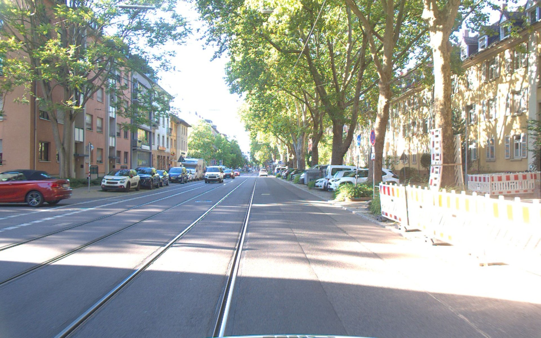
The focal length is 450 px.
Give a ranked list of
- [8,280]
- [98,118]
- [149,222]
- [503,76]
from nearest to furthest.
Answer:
[8,280], [149,222], [503,76], [98,118]

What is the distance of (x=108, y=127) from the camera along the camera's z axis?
151 ft

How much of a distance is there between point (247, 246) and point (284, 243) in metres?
0.77

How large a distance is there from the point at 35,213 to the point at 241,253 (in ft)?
35.0

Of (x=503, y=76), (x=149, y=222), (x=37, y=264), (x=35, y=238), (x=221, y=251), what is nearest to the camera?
(x=37, y=264)

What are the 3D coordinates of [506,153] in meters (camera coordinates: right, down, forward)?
(16.66, -0.90, 32.75)

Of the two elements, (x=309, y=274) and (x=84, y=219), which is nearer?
(x=309, y=274)

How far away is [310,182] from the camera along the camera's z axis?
120 ft

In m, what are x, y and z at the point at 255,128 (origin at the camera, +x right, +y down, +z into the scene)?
(-3.28, -6.34, 78.86)

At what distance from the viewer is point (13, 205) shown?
19008 mm

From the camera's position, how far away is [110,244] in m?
9.20

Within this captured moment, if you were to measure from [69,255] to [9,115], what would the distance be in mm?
27327

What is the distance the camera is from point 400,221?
12.6 m

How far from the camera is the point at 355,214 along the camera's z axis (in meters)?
16.4

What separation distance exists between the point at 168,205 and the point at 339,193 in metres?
8.63

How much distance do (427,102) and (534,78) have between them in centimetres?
1891

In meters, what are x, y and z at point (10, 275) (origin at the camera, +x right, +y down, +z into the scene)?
(-3.79, 1.50, 6.52)

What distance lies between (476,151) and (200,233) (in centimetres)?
3228

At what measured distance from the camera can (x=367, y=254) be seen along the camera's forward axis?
846 centimetres

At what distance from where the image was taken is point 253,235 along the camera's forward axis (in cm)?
1057

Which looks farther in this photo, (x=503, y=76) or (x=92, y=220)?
(x=503, y=76)

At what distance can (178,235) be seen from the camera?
34.7 ft
